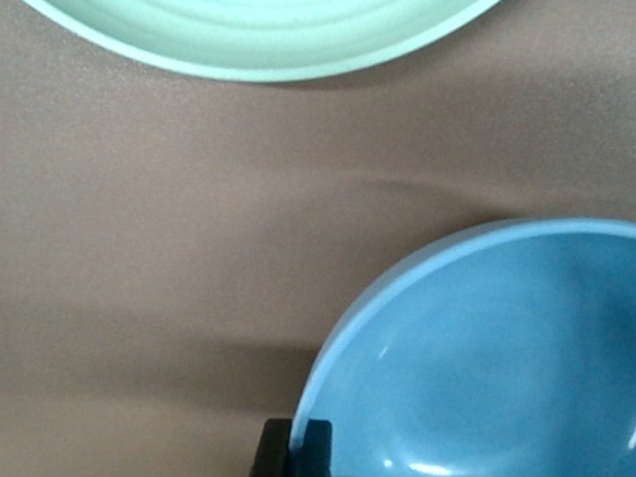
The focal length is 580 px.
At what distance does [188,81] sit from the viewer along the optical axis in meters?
0.179

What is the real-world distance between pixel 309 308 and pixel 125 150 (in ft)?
0.257

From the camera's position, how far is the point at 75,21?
5.87 inches

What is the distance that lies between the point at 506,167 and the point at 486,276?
1.39 inches

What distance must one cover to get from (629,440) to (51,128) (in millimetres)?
209

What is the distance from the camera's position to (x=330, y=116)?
0.590 feet

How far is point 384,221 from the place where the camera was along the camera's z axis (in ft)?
0.616

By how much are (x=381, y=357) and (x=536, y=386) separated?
5.3cm

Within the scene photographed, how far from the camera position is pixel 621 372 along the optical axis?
181 mm

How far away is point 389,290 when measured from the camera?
0.138 metres

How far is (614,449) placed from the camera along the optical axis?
0.184 metres

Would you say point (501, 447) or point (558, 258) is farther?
point (501, 447)

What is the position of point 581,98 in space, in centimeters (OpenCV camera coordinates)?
(8.0, -4.3, 17.5)

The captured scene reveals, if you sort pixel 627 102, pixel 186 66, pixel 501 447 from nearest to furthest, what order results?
pixel 186 66 → pixel 627 102 → pixel 501 447

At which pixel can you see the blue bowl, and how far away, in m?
(554, 399), 0.190 m

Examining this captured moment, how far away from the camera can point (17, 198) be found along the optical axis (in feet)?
0.628

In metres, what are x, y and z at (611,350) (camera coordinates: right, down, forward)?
(0.093, 0.035, 0.180)

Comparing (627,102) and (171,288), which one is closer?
(627,102)
